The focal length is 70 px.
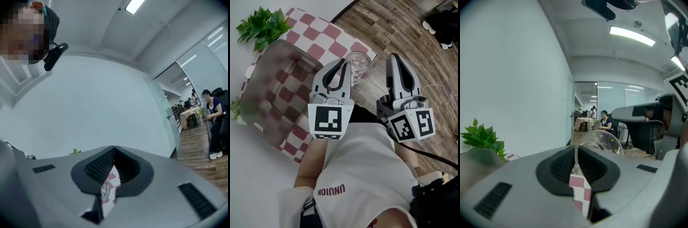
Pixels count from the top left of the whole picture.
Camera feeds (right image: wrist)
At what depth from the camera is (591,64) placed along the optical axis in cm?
216.6

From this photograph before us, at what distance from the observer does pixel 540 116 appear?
0.758m

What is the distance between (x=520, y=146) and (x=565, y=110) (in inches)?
53.25

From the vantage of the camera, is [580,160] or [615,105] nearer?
[580,160]

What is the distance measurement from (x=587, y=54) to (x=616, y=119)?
2921 millimetres

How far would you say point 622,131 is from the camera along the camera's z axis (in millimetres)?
2097

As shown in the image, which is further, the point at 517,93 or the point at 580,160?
the point at 517,93

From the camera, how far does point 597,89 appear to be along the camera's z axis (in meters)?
2.286

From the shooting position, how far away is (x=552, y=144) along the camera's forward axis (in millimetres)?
1069

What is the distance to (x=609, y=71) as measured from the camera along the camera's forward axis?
6.831ft

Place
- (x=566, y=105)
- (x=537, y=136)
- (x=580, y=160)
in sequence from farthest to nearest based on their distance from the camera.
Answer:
(x=566, y=105), (x=537, y=136), (x=580, y=160)

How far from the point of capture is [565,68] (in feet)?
4.821

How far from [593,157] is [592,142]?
63mm

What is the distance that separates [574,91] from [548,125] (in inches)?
70.12

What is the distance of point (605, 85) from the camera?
2212mm

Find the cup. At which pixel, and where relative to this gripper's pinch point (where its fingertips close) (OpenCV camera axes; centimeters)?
(605, 140), offset (5.7, 0.4, 1.9)

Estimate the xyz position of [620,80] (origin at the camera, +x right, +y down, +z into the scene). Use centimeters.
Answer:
(173.9, -127.8, 204.0)

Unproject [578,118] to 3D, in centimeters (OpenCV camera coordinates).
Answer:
(23.5, 26.1, 369.7)
